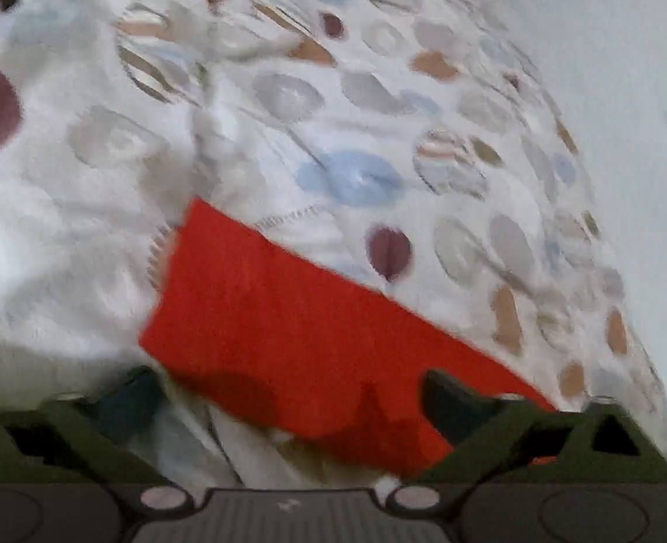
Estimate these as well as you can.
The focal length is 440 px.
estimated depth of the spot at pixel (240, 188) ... 23 cm.
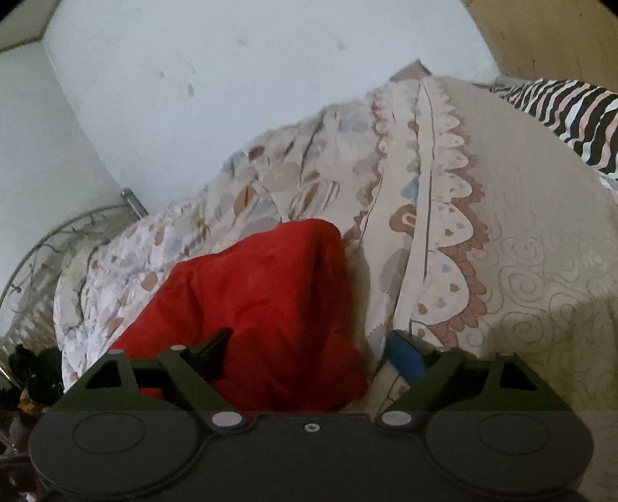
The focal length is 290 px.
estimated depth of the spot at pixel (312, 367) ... 11 cm.
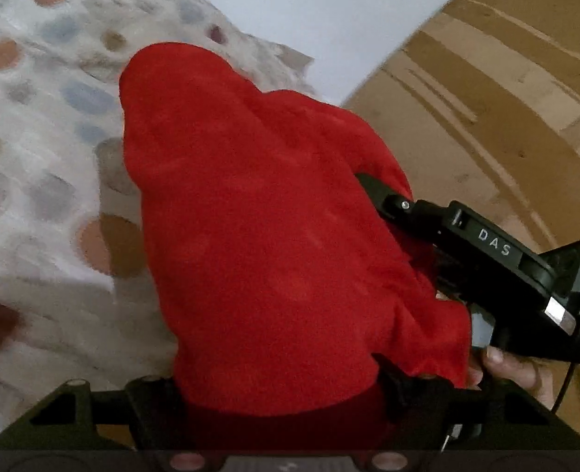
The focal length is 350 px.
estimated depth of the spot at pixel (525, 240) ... 79 cm.
